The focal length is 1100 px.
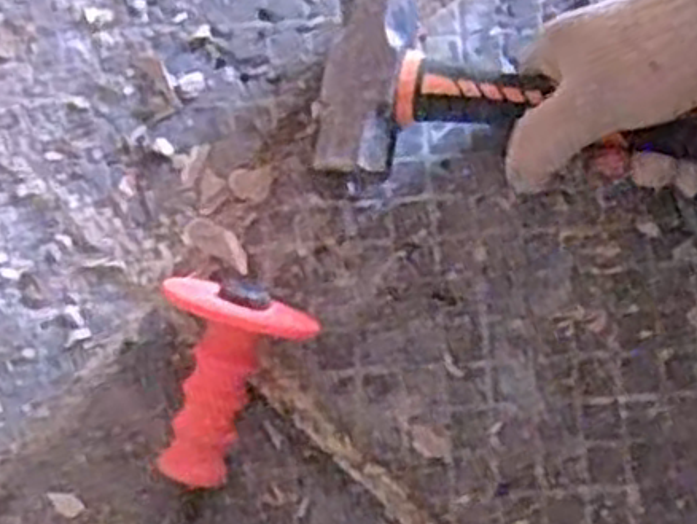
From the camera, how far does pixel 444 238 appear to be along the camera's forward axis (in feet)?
1.937

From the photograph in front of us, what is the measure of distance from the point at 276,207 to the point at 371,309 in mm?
75

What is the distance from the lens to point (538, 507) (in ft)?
1.853

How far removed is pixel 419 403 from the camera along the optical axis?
576 mm

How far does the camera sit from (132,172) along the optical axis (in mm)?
600

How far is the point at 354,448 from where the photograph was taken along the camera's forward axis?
1.881 ft

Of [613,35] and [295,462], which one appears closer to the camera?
[613,35]

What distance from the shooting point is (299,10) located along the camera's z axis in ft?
2.008

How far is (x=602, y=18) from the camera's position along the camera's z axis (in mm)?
527

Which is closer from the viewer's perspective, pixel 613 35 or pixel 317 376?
pixel 613 35

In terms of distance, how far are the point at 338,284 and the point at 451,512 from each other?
133mm

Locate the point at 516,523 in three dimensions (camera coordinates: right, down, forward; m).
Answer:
(0.086, 0.134, 0.564)

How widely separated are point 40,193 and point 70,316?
7.0 centimetres

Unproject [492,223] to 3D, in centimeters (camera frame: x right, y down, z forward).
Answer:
(7.8, -2.1, 58.9)

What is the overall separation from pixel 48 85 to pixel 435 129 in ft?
0.705

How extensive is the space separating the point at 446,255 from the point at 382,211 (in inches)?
1.65

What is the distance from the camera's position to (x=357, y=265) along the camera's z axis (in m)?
0.590

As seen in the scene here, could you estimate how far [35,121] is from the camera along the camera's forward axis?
1.991 feet

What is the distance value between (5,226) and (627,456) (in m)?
0.353

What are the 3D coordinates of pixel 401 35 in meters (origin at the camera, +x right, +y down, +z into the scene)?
(0.028, -0.117, 0.564)
